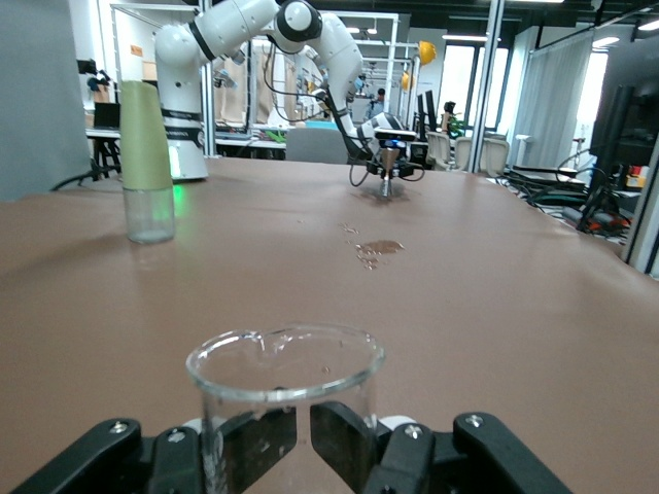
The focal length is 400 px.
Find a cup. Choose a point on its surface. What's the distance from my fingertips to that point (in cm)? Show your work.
Where the fingertips would meet: at (305, 393), depth: about 16.4 cm
Cup: at (289, 422), depth: about 10.1 cm
Ahead = object depth - fingertip depth = 10.1 - 16.4 = -6.3 cm
Right of the fingertips: about 0.0 cm
Down from the fingertips: about -1.5 cm
Total distance = sqrt(ahead^2 + right^2 + down^2) = sqrt((-6.3)^2 + 0.0^2 + (-1.5)^2) = 6.5 cm
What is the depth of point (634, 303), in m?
0.51
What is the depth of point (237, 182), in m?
1.19
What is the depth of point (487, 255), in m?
0.66
